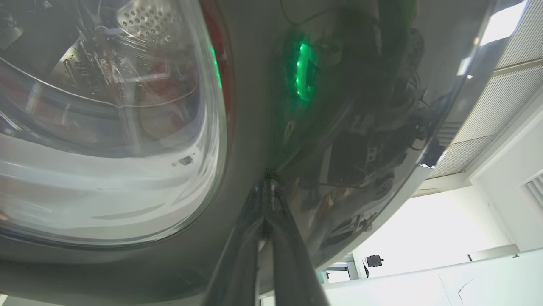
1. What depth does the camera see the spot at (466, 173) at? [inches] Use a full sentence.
Looking through the camera, the spot at (466, 173) is about 73.3in away.
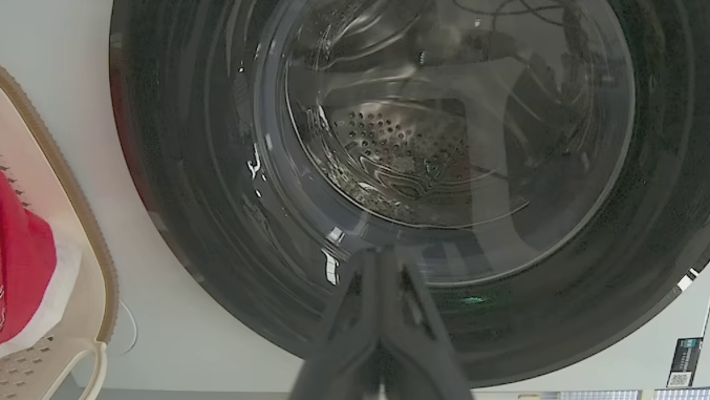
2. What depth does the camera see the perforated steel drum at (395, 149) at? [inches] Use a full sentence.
Looking through the camera, the perforated steel drum at (395, 149) is about 16.5in away.
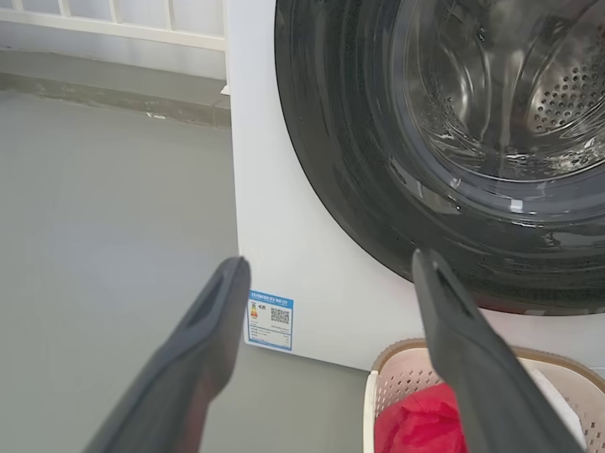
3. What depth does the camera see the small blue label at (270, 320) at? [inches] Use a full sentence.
Looking through the camera, the small blue label at (270, 320) is about 21.2in away.
